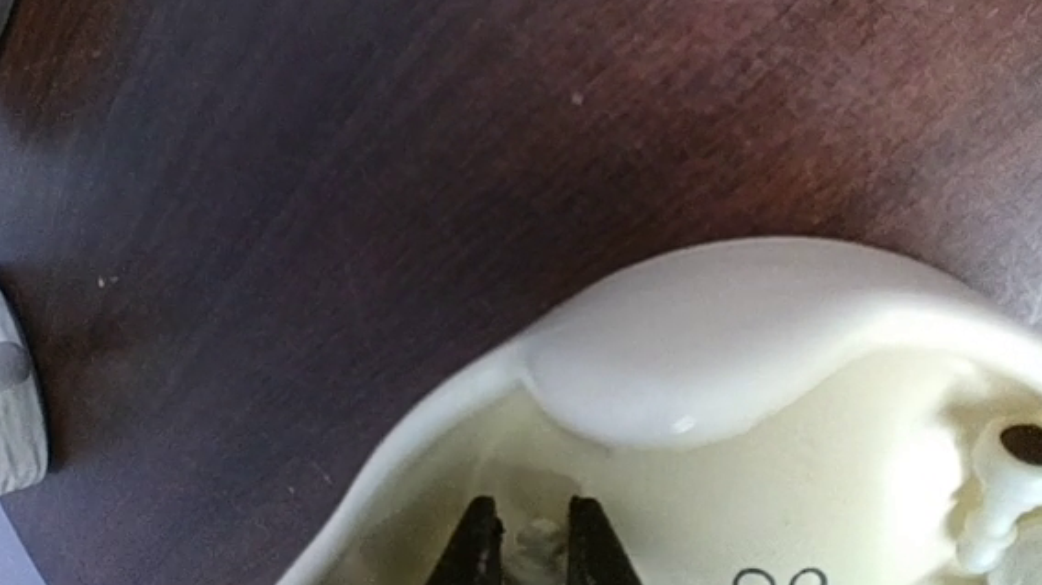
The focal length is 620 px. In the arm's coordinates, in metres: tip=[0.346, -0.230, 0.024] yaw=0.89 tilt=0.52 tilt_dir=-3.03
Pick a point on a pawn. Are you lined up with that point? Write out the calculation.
Pawn: at (1024, 463)
Where the gripper would land: (537, 525)
Offset right in the image ≈ 0.076 m
Offset up in the image ≈ 0.018 m
Image right, in the arm's axes = (cos(yaw), sin(yaw)) = (cos(0.89), sin(0.89)) = (0.629, 0.777)
Image up, in the arm's axes = (-sin(yaw), cos(yaw)) = (-0.777, 0.629)
Move = offset right · image right + offset up · image up = 0.076 · (0.629, 0.777) + 0.018 · (-0.777, 0.629) = (0.034, 0.070) m
New position = tip + move = (0.346, -0.230) + (0.034, 0.070) = (0.380, -0.160) m
Distance to move = √(0.034² + 0.070²) = 0.078 m
Lined up (within 0.02 m)? 0.078 ≥ 0.02, so no
